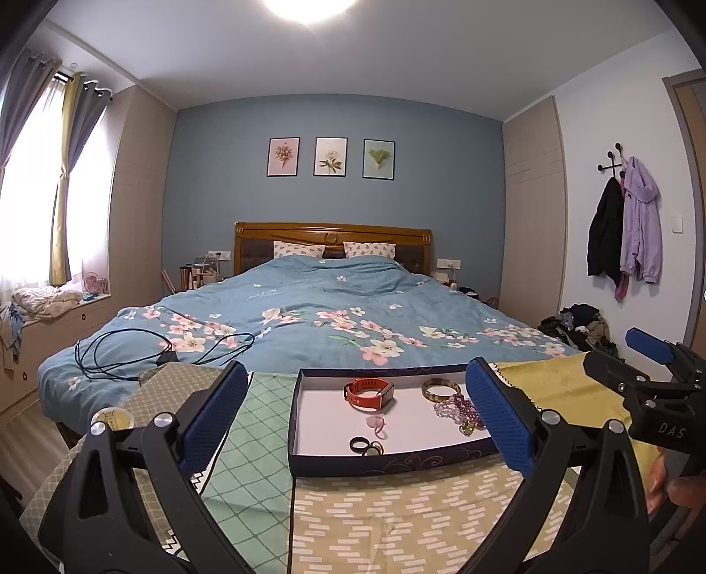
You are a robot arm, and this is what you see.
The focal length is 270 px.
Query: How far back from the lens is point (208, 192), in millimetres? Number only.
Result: 2309
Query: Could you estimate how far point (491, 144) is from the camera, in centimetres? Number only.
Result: 239.1
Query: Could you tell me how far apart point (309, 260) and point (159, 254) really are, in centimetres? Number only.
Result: 172.3
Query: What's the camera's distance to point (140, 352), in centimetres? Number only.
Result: 55.7
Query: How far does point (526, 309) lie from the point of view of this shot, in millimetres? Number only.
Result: 2154
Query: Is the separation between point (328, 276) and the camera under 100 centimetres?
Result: nope
